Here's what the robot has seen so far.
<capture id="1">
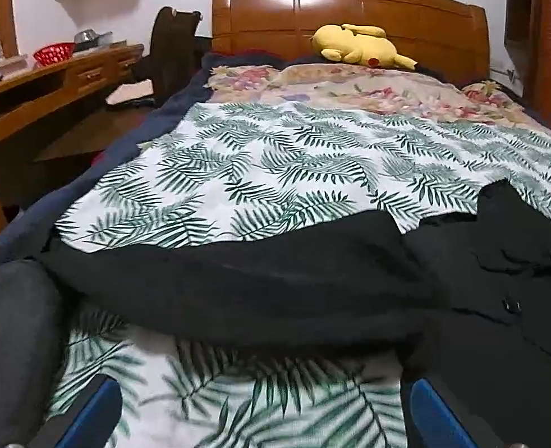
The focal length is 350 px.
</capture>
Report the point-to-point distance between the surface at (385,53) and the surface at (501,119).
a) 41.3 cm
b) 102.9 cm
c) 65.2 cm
c
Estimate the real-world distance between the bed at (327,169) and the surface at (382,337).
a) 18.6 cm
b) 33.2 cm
b
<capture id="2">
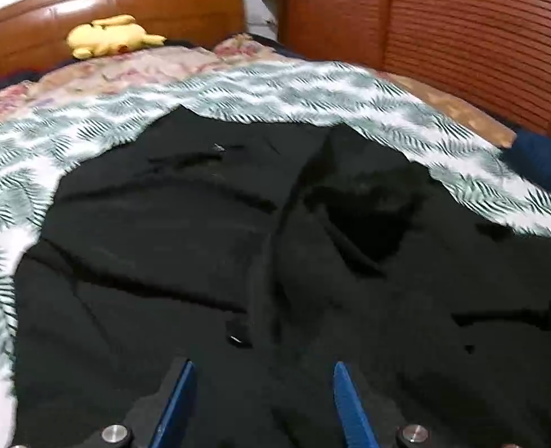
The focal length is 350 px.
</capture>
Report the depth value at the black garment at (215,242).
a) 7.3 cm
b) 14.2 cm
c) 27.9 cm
c
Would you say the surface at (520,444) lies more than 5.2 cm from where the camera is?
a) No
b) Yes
b
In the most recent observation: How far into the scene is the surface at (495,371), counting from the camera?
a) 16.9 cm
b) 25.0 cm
a
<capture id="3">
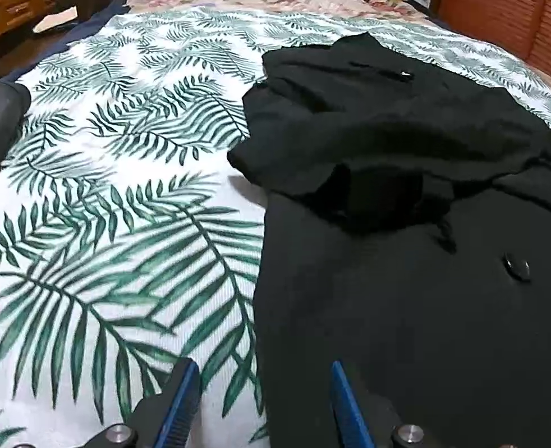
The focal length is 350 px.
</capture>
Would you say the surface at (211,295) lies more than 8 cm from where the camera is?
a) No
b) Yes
b
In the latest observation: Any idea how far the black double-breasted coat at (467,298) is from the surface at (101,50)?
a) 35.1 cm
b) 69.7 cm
b
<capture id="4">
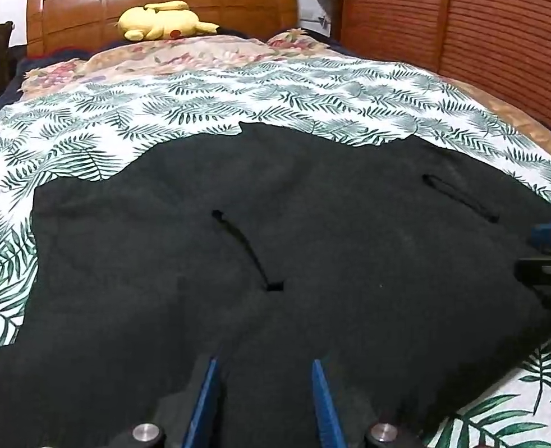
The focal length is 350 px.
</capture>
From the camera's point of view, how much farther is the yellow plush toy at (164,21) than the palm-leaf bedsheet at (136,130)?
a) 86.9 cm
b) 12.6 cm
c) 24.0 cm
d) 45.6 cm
a
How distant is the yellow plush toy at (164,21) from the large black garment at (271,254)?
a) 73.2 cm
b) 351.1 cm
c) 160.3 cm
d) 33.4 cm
c
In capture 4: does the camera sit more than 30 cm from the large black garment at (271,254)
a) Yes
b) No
b
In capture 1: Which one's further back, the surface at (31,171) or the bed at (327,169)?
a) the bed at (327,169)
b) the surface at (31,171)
b
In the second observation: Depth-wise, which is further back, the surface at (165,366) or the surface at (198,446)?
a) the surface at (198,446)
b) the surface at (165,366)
b
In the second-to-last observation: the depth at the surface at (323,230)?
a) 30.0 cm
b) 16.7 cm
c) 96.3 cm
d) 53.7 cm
b
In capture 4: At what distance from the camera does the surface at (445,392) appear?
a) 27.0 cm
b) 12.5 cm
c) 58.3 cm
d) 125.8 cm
b
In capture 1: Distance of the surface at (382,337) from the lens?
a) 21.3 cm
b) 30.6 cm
a
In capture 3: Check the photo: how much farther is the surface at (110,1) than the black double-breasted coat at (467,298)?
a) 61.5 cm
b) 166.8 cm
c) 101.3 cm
c
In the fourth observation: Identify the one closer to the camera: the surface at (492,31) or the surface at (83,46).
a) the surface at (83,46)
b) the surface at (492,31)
b
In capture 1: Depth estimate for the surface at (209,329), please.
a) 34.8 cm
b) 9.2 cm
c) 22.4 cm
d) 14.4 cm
c
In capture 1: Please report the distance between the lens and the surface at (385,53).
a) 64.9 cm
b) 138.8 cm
b
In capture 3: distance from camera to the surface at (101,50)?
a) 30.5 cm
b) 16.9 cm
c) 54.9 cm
c
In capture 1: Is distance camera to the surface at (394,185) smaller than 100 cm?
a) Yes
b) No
a
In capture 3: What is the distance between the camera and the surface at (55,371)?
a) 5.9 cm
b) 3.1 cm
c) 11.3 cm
c
